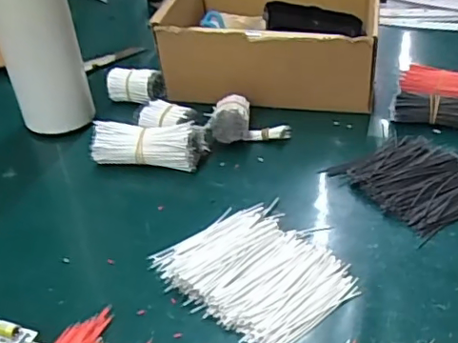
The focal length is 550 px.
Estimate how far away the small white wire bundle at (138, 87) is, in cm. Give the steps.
Opposite edges: (106, 84), (164, 87)
True size ≈ 6.0 cm
Apparent size = √((164 − 106)² + (87 − 84)²) = 58 px
Distance = focal length × true size ÷ apparent size = 550 × 6.0 ÷ 58 = 56.9 cm
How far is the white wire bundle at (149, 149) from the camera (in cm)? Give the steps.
Opposite edges: (89, 145), (208, 149)
True size ≈ 10.5 cm
Apparent size = √((208 − 89)² + (149 − 145)²) = 119 px
Distance = focal length × true size ÷ apparent size = 550 × 10.5 ÷ 119 = 48.5 cm
